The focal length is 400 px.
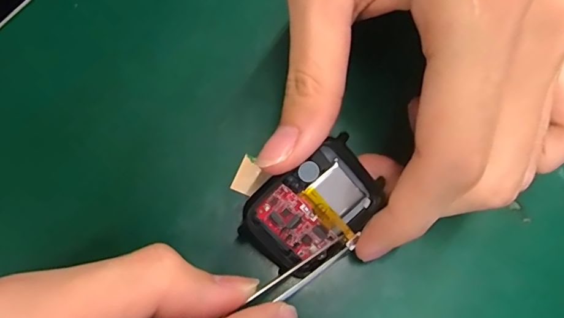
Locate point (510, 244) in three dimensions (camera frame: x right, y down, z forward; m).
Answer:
(0.087, 0.033, 0.154)

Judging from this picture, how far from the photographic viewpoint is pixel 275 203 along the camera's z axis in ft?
0.450

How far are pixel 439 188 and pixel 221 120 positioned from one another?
93 mm

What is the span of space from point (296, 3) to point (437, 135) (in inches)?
2.48

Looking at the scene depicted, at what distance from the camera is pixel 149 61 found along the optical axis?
0.177 metres

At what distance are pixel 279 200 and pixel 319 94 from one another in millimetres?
38

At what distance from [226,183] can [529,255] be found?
119mm

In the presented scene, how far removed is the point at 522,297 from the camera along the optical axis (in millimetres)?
150

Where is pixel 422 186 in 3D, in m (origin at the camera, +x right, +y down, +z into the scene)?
(0.040, 0.008, 0.115)

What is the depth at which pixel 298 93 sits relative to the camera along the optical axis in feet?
0.429

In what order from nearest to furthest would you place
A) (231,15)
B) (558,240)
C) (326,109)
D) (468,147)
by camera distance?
(468,147) < (326,109) < (558,240) < (231,15)

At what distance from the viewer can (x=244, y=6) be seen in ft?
0.610

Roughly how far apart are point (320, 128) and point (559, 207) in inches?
4.23

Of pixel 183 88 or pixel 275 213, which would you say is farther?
pixel 183 88

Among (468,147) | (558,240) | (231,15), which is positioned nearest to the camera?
(468,147)

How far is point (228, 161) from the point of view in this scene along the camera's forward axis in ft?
0.531

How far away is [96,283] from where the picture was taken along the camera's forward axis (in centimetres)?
10.2

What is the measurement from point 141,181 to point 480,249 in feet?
0.439

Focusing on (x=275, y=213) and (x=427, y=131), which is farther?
(x=275, y=213)

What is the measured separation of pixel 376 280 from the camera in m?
0.147

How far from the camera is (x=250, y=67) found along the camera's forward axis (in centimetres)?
17.6

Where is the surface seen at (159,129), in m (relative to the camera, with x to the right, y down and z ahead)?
(-0.051, -0.012, 0.168)

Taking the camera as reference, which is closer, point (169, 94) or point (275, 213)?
point (275, 213)
